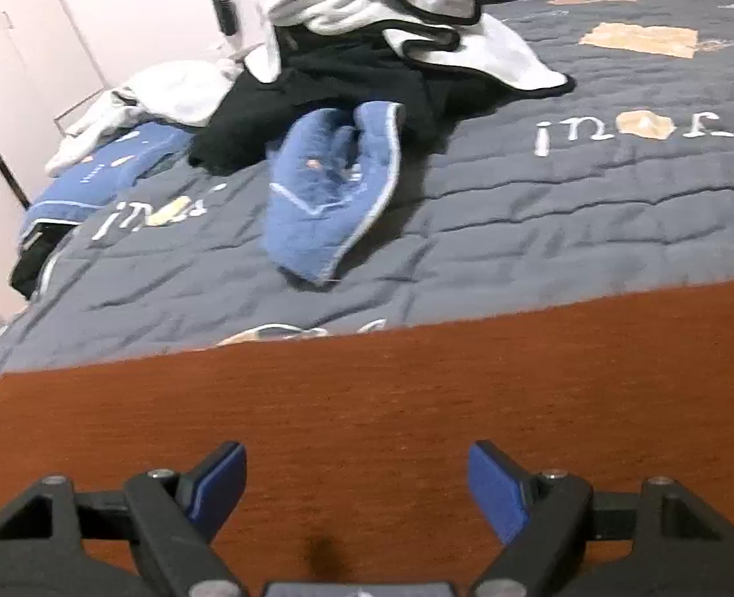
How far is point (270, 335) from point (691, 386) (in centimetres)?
24.9

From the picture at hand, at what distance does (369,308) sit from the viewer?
30.7 cm

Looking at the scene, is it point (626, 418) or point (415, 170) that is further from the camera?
point (415, 170)

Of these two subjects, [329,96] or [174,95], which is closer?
[329,96]

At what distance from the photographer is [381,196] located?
1.128 ft

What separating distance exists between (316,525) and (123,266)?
0.43 meters

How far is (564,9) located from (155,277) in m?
0.98

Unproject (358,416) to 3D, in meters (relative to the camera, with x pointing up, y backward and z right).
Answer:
(-0.054, -0.222, -0.004)

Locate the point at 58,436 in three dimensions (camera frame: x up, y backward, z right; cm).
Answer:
(-9.0, -27.4, -21.0)

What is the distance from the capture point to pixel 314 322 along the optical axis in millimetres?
312

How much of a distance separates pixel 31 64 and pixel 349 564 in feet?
7.79

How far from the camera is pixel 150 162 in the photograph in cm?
87.6

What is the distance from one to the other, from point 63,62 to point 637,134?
7.845ft

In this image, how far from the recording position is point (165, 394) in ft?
0.90

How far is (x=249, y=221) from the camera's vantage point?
465 mm

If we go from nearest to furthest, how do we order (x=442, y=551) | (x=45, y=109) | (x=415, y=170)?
(x=442, y=551) < (x=415, y=170) < (x=45, y=109)

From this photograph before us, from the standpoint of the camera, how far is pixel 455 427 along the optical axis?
0.20 m

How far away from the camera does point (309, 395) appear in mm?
241

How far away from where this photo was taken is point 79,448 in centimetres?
25.8

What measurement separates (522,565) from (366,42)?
53.4cm

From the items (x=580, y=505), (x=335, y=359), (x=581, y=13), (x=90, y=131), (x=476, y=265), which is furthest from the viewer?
(x=90, y=131)

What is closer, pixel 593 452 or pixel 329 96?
pixel 593 452

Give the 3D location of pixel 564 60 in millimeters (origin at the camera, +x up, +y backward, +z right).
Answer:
(338, -587, 275)
